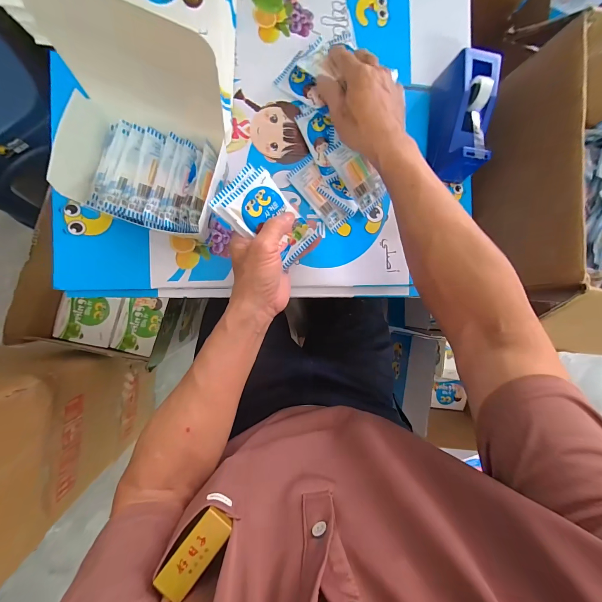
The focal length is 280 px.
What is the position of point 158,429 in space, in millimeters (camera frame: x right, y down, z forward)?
(-145, 130, 286)

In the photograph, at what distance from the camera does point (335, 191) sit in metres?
0.399

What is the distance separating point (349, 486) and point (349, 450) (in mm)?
40

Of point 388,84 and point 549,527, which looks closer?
point 549,527

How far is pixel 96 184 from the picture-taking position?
1.065 ft

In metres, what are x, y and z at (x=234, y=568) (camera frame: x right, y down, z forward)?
(-0.042, 0.167, 0.175)

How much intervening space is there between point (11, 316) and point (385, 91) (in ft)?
2.133

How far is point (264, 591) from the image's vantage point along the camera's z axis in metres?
0.167

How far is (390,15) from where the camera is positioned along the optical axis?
0.424m

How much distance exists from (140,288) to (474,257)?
0.388 meters

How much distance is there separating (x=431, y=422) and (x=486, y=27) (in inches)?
41.87

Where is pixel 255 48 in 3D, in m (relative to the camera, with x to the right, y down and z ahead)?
(-0.064, -0.350, 0.391)

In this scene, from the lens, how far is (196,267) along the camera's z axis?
376 mm

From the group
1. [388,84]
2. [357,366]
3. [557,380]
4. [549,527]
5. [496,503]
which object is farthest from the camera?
[357,366]

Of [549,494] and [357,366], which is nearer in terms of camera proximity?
[549,494]

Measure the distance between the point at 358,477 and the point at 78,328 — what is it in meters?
0.603

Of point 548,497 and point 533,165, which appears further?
point 533,165

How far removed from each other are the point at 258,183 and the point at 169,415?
10.45 inches

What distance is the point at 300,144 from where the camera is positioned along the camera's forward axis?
40.2 cm

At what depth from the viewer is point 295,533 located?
20.7 centimetres

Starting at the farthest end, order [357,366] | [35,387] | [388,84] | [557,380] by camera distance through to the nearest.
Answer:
[357,366]
[35,387]
[388,84]
[557,380]

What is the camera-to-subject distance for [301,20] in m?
0.402

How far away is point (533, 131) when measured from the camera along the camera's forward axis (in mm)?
383
